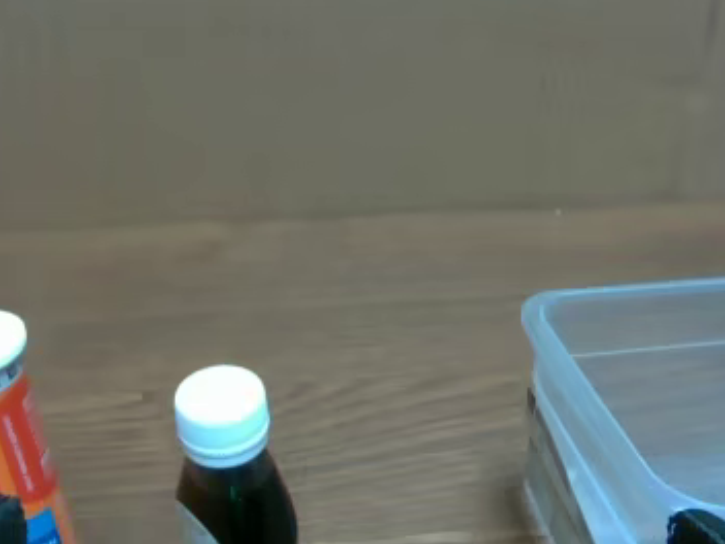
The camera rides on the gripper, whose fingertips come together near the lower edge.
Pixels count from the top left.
| end effector approach distance the container at column 717, row 382 (centimetres) | 21 |
| required lateral move for the bottle at column 231, row 495 | left |
| required lateral move for the container at column 717, row 382 | right |
| distance from camera to the bottle at column 231, row 495 (centimetres) | 22 |
